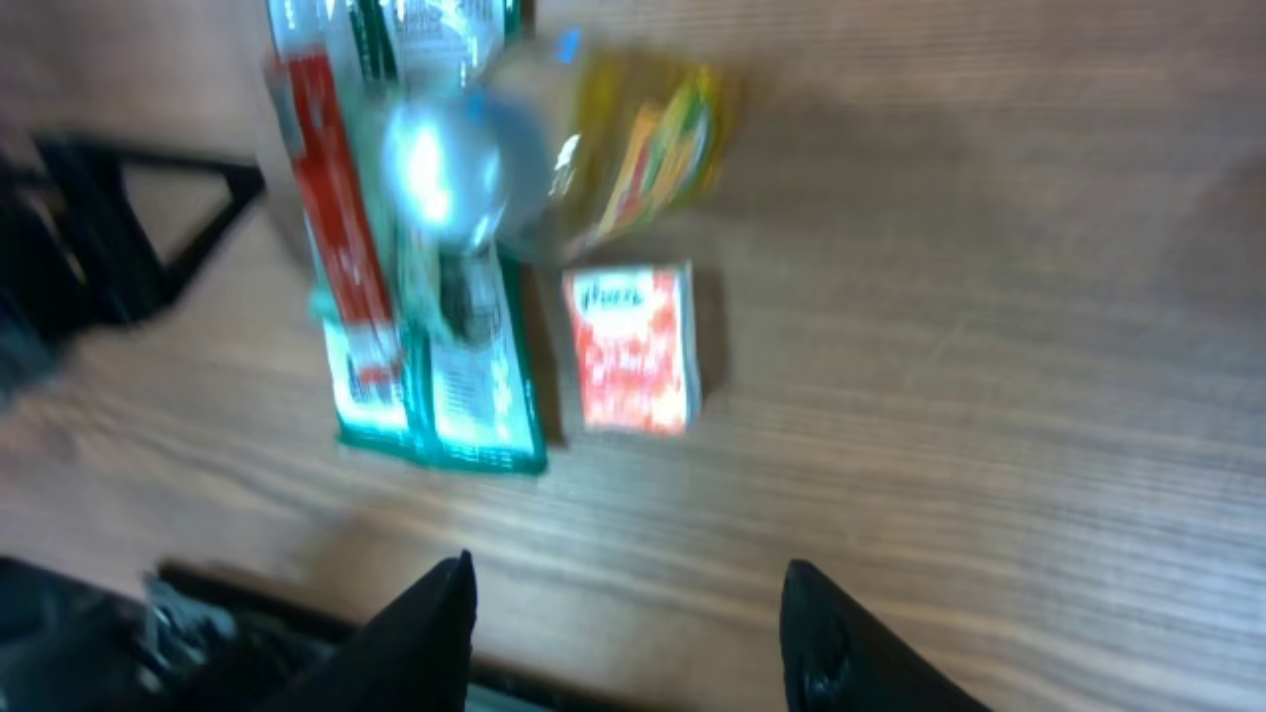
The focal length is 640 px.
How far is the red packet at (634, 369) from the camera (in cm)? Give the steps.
Actual span ≈ 7.5 cm
Endpoints: (626, 268), (639, 430)
Span in pixels = √((639 - 626)² + (430 - 268)²) = 163 px
Depth = focal length × actual span / span in pixels = 640 × 7.5 / 163 = 29.4 cm
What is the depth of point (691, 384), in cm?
28.9
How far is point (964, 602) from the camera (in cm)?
29.5
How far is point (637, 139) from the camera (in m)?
0.183
